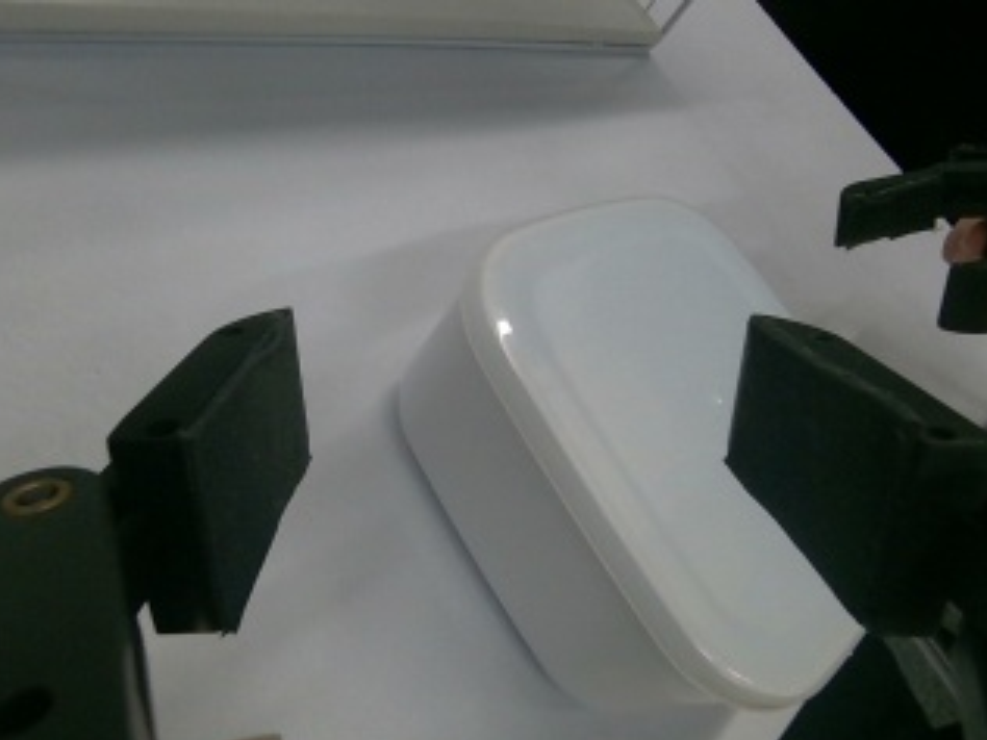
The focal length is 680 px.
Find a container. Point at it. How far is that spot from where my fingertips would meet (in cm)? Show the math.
Where the fingertips would meet: at (504, 345), depth ≈ 10.8 cm
Container: at (570, 382), depth ≈ 15.1 cm
Forward = object depth - fingertip depth = 15.1 - 10.8 = 4.3 cm
Right of the fingertips ≈ 1.6 cm
Down from the fingertips ≈ 0.6 cm
Total distance = sqrt(forward^2 + right^2 + down^2) = sqrt(4.3^2 + 1.6^2 + 0.6^2) = 4.6 cm
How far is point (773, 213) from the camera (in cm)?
39.3
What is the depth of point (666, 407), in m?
0.163
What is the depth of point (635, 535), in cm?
14.0
